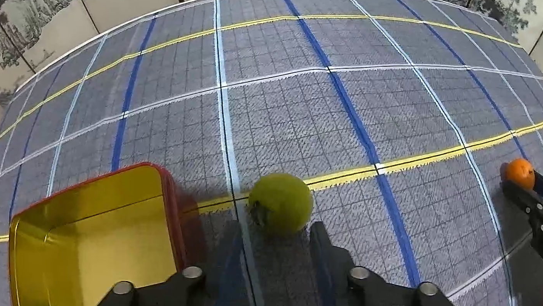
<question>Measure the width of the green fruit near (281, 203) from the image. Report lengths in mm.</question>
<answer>Somewhere near 36 mm.</answer>
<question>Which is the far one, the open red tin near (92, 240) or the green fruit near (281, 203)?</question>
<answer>The open red tin, I'd say.</answer>
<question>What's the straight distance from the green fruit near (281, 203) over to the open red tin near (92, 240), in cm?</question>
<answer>My estimate is 15.6 cm.</answer>
